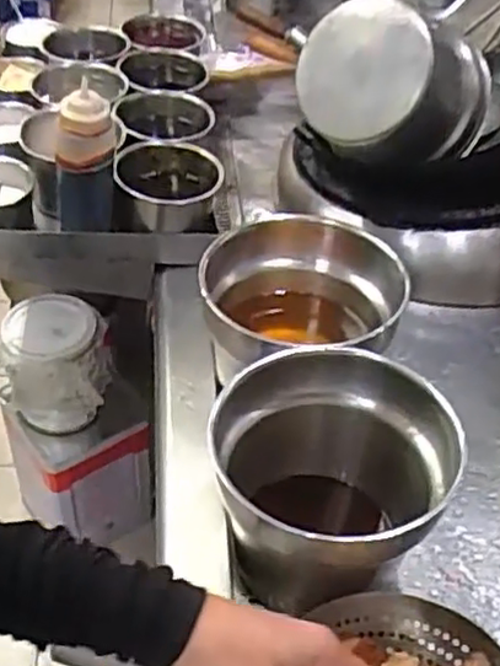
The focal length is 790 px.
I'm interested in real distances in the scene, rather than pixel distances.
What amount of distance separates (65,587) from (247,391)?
45.2 centimetres

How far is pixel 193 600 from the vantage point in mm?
413

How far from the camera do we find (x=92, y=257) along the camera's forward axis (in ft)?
3.813

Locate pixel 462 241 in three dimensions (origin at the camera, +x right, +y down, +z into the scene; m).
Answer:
(0.298, -0.126, 1.182)

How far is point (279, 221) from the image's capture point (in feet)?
3.307

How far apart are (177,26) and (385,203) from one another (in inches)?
22.23

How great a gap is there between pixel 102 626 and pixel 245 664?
0.081 meters

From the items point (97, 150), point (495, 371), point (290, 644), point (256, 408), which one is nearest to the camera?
point (290, 644)

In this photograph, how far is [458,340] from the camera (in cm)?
119.2

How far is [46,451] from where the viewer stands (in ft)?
4.937

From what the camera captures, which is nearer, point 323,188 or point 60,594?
point 60,594

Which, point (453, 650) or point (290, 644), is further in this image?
point (453, 650)

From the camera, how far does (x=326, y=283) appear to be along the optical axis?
3.406ft

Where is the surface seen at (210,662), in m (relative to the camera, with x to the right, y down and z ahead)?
(-0.020, 0.168, 0.386)

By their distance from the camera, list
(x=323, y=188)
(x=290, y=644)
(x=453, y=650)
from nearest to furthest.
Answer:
(x=290, y=644), (x=453, y=650), (x=323, y=188)

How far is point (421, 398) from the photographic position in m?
0.819

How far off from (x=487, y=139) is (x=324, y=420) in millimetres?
594

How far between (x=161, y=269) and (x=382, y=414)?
46.3 centimetres

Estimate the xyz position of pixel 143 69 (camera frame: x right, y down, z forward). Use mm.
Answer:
(-197, -469, 1452)

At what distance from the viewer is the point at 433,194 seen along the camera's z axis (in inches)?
48.27

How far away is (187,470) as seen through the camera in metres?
0.969

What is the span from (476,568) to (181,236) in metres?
0.590

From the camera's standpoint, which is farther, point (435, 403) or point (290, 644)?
point (435, 403)
